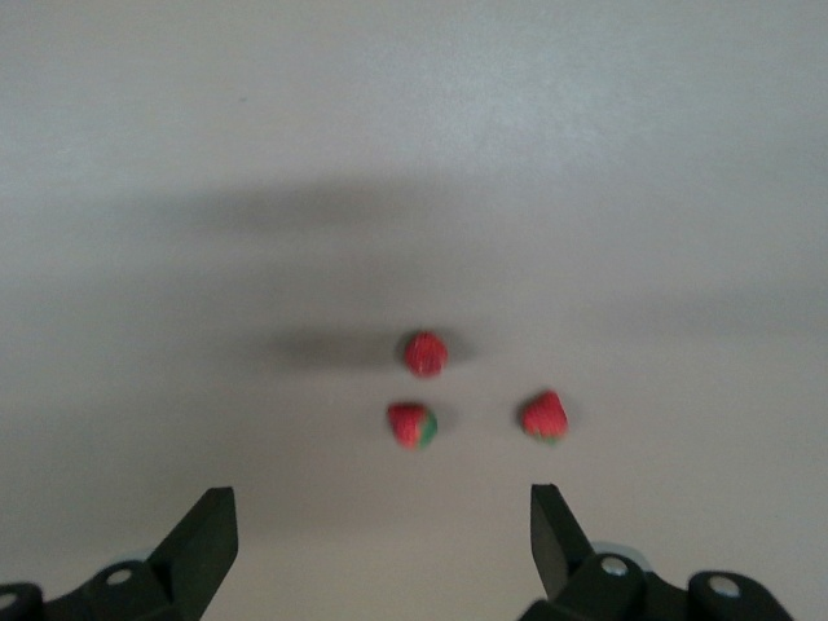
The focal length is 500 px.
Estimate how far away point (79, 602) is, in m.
0.10
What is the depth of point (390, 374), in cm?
36.7
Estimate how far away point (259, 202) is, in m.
0.33
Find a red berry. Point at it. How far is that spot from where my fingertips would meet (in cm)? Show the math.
Where the fingertips would meet: at (384, 494), depth ~ 16.4 cm
Red berry: at (427, 355), depth ~ 34.2 cm
Ahead = object depth - fingertip depth = 34.2 - 16.4 = 17.8 cm
Right of the fingertips ~ 1.8 cm
Down from the fingertips ~ -3.1 cm
Straight-line distance = sqrt(ahead**2 + right**2 + down**2) = sqrt(17.8**2 + 1.8**2 + (-3.1)**2) = 18.2 cm
